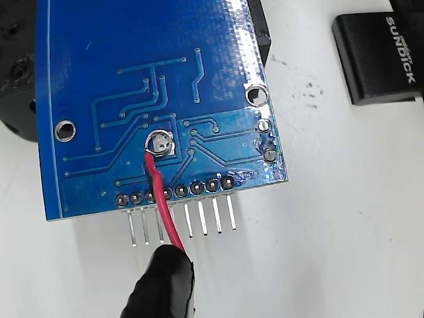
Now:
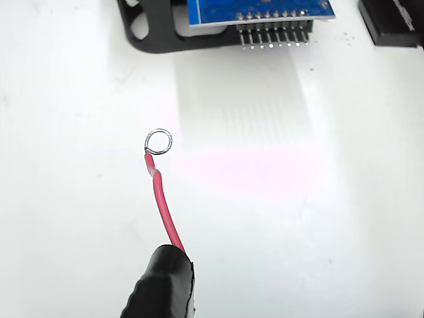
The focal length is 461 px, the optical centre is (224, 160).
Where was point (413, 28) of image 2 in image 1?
[412, 79]
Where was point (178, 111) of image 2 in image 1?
[77, 242]
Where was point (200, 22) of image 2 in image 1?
[61, 215]
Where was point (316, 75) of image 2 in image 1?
hidden
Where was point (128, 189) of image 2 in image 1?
out of view
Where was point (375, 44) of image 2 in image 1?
[354, 104]
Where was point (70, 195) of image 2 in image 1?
out of view
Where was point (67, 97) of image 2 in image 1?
out of view
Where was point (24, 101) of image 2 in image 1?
out of view
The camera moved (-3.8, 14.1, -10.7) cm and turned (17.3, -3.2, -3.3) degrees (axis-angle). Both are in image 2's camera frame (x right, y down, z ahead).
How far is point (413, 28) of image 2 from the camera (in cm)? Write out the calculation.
In image 1: (412, 79)
Lens distortion: too large to triangulate
Depth by eye ≈ 33.7 cm
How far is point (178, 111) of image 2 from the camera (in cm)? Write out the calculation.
In image 1: (77, 242)
Lens distortion: too large to triangulate
Depth by eye ≈ 31.8 cm
